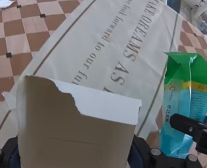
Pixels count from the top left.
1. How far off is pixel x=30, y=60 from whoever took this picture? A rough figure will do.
24 centimeters.
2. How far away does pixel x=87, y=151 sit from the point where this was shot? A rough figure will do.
8 centimeters.
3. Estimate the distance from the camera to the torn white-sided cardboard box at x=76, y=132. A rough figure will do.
8 centimeters.
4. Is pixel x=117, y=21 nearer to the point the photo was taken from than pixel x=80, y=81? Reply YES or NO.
NO.
